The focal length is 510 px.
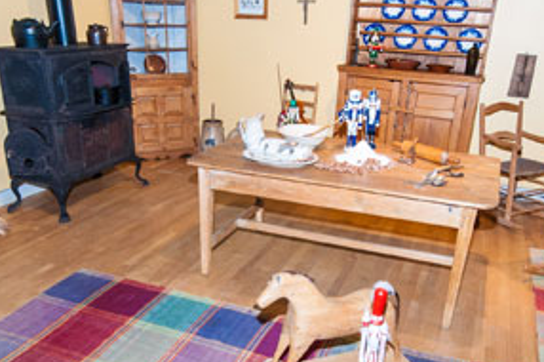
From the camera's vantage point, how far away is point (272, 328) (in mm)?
2946

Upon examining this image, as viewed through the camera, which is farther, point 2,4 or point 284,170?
point 2,4

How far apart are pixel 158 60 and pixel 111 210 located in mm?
2185

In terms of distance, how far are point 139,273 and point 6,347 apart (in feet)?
3.39

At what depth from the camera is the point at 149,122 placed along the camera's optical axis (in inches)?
237

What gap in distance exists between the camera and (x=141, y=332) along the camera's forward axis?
113 inches

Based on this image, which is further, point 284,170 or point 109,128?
point 109,128

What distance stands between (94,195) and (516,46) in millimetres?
4475

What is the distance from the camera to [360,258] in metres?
3.95

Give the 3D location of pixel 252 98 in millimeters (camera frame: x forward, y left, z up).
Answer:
(6435, 250, 990)

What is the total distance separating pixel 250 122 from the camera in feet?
10.9

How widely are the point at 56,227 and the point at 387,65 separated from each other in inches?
144

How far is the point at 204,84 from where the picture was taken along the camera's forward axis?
6.63 m

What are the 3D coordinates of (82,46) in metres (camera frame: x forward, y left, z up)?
(4.68, 1.69, 1.17)

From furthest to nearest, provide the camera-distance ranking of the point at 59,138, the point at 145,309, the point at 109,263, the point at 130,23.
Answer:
the point at 130,23
the point at 59,138
the point at 109,263
the point at 145,309

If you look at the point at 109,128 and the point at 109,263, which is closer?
the point at 109,263

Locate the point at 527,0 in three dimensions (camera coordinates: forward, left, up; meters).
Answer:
(5.05, -2.46, 1.70)

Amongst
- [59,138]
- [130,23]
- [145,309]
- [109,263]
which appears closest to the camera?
[145,309]

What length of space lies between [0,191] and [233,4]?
131 inches

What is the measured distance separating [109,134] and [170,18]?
2013 mm

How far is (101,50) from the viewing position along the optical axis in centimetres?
485

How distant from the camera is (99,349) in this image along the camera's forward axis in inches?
107

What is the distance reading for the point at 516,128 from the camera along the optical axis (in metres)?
4.82
